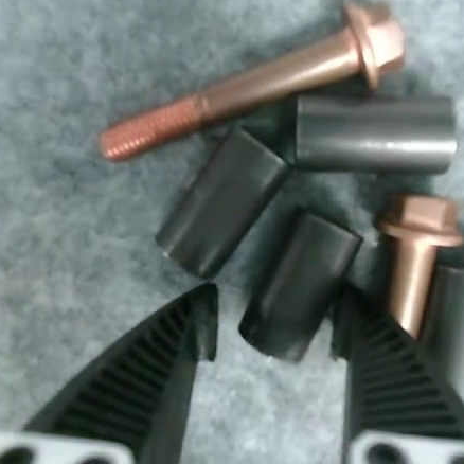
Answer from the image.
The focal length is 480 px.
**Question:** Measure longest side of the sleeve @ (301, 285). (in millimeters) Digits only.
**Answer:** 33

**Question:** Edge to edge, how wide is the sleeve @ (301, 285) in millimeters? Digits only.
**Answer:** 15

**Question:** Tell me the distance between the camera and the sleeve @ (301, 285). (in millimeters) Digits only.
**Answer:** 105

